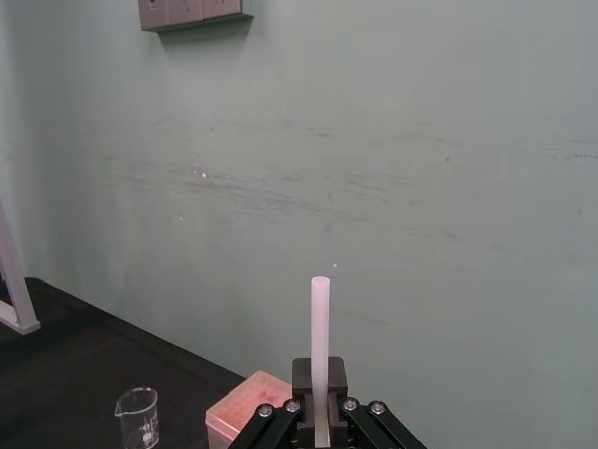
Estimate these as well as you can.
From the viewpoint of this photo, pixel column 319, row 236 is 28.7 inches away.
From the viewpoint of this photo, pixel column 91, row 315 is 25.8 inches away.
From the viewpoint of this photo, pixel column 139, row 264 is 42.0 inches away.
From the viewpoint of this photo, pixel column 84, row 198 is 44.9 inches away.
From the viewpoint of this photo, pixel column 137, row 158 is 37.9 inches away.
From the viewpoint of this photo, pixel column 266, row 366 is 35.0 inches away.
